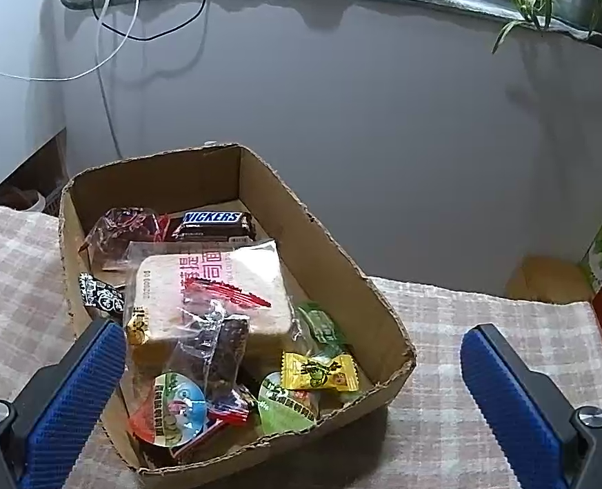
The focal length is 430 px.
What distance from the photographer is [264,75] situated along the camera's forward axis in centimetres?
62.6

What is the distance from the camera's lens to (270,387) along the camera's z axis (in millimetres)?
236

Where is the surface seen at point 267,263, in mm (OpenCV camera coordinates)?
(-23, 13, 294)

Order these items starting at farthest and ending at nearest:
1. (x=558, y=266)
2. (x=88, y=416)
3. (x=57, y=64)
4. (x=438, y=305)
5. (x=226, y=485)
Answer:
(x=558, y=266) → (x=57, y=64) → (x=438, y=305) → (x=226, y=485) → (x=88, y=416)

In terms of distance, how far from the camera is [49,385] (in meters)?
0.08

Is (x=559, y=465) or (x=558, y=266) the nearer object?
(x=559, y=465)

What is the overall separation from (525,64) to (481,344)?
608 millimetres

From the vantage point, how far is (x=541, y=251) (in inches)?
29.87

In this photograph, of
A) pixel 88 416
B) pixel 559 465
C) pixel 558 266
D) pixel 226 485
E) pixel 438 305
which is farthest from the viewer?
pixel 558 266

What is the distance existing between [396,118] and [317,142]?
0.445 feet

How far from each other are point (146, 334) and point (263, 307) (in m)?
0.07

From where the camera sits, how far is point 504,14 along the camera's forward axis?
0.50m

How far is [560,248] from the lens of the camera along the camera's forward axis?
748mm

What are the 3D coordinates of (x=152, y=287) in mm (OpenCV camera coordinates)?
(-94, 28, 259)

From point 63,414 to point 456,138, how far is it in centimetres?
67.5

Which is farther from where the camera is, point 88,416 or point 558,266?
point 558,266

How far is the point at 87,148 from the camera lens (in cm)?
76.8

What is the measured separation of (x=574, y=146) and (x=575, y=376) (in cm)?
49.4

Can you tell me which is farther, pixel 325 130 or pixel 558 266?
pixel 558 266

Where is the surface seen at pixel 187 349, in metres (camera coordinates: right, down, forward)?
(-0.060, 0.057, 0.218)

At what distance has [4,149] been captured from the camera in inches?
22.82

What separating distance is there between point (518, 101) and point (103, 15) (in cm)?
67.6

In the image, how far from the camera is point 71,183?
12.05 inches
